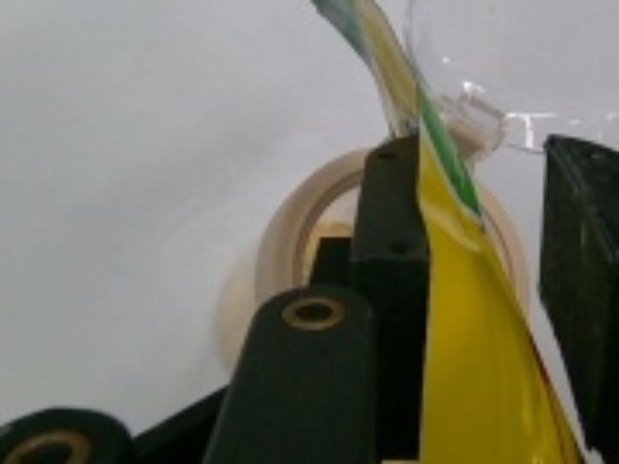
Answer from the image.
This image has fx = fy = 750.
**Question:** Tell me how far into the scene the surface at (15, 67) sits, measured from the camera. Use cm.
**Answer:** 29.3

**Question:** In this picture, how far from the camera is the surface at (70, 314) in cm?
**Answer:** 27.7

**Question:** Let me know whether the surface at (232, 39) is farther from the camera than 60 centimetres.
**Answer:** Nope

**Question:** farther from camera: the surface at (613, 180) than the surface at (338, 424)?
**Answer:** Yep

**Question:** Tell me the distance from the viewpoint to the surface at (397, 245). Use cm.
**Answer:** 8.3

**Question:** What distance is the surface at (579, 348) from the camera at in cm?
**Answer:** 8.8

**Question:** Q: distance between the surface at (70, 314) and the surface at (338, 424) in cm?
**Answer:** 23.2

